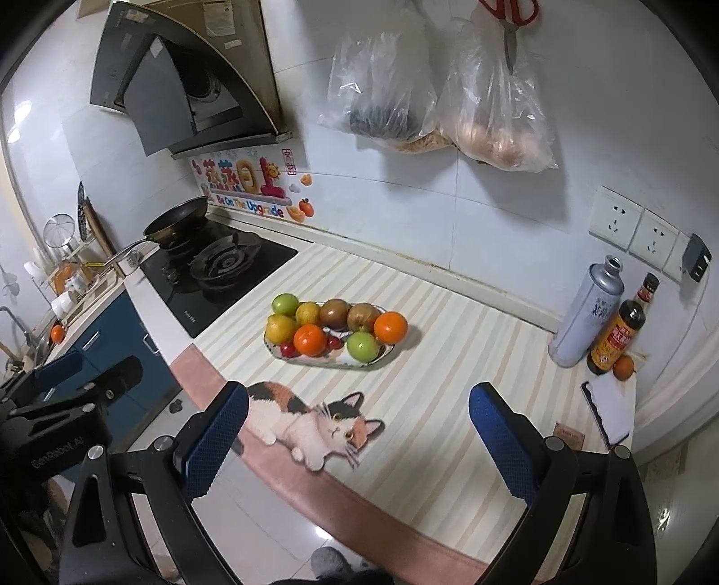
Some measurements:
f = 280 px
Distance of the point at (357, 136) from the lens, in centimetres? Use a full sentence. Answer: In this image, the depth of the point at (357, 136) is roughly 52.5 centimetres.
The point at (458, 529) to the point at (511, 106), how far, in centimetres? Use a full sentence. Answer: The distance separating the point at (458, 529) and the point at (511, 106) is roughly 59.6 centimetres.
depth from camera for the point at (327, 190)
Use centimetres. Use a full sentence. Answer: The point at (327, 190) lies at roughly 69.5 centimetres from the camera.
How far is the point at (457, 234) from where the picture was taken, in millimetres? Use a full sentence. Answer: The camera is separated from the point at (457, 234) by 553 millimetres.
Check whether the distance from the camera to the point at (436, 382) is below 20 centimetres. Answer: No
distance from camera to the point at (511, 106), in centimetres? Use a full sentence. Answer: The point at (511, 106) sits 24.7 centimetres from the camera.
